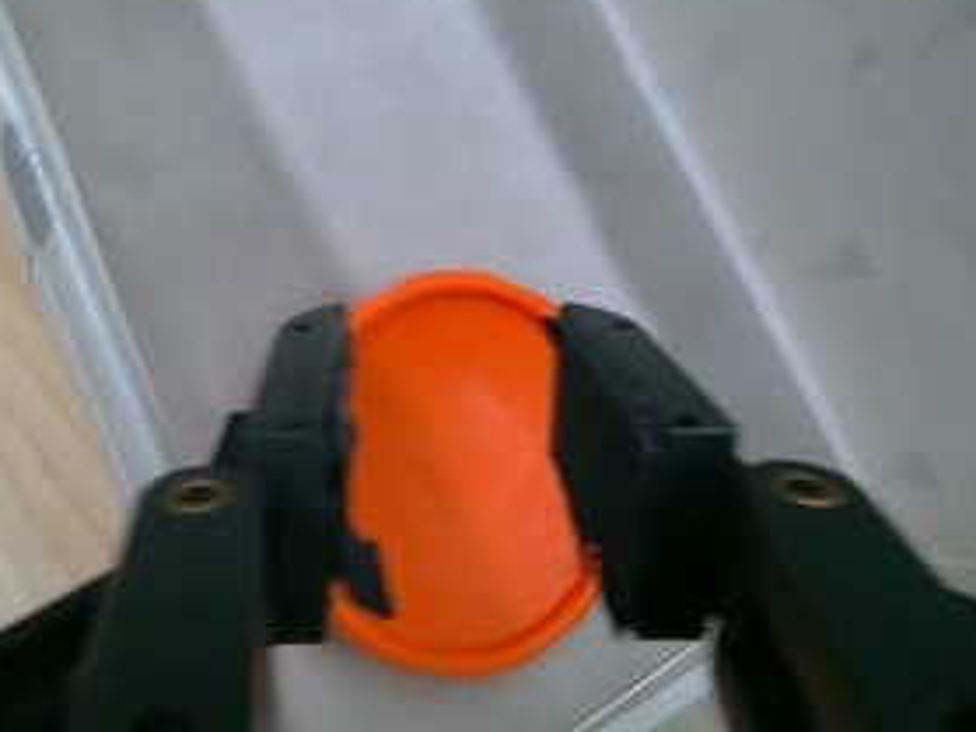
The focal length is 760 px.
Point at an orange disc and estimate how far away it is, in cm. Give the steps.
Pixel: (456, 499)
Edges: (465, 274), (465, 674)
Apparent size = 674 - 274 = 400 px
Physical size ≈ 15.1 cm
Depth = focal length * physical size / apparent size = 760 * 15.1 / 400 = 28.7 cm
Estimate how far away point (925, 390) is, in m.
0.304
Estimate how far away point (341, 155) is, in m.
0.331
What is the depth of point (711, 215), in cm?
36.2
